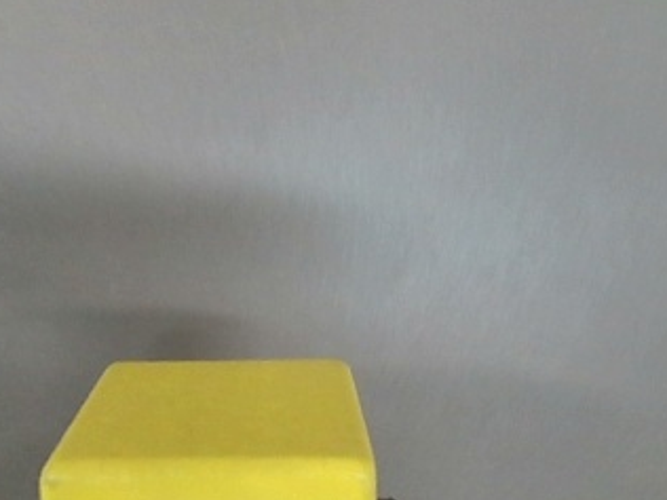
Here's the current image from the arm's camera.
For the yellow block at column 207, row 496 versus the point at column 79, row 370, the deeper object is the point at column 79, row 370.
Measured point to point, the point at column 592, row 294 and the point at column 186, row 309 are 12.2cm apart.
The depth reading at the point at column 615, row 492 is 25.5cm.
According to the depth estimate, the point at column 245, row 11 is 23.9cm from the camera.
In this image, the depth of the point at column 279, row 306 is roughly 24.2cm.
